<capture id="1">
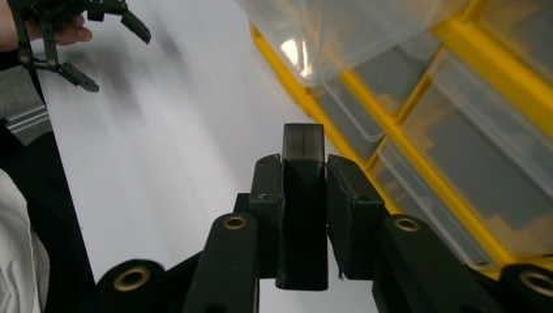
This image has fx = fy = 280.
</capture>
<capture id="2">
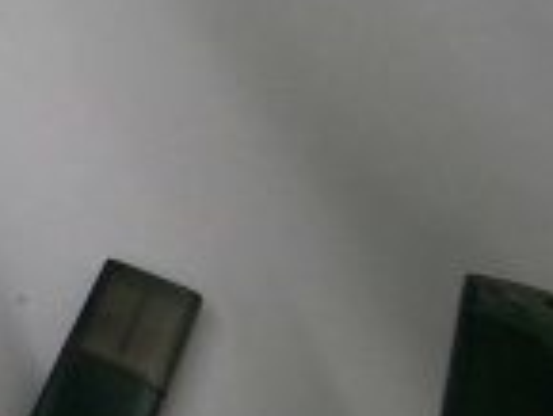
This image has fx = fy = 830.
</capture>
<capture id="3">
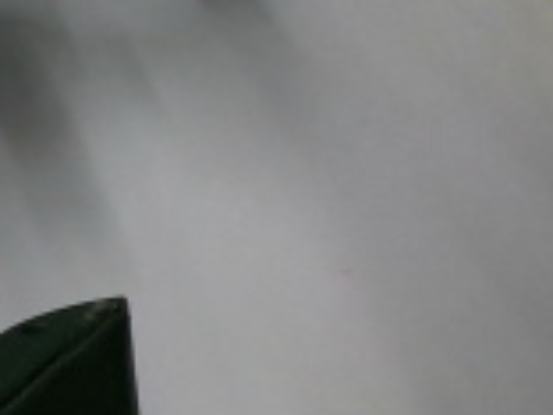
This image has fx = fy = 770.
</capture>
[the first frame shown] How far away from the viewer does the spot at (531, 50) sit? I'd say 5 inches.
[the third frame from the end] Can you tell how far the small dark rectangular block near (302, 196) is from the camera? It's 4 inches away.
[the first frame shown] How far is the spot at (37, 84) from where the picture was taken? I'd estimate 16 inches.
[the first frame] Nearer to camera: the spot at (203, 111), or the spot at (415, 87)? The spot at (415, 87) is closest.
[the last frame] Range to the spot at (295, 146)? About 10 inches from the camera.
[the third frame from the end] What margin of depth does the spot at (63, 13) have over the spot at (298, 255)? 9 inches more distance.
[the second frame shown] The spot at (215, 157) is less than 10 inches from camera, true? Yes
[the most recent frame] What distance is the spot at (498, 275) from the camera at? I'd say 8 inches.
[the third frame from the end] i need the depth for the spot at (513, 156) I'd estimate 6 inches.
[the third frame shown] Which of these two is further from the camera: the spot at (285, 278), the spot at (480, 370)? The spot at (285, 278) is more distant.
